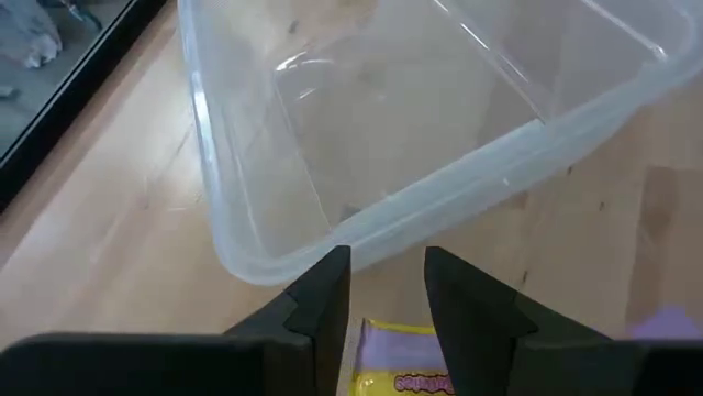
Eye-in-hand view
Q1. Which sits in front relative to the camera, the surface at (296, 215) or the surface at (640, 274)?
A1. the surface at (640, 274)

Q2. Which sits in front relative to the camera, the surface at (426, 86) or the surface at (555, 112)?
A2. the surface at (555, 112)

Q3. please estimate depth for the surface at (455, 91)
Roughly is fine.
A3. 9 inches

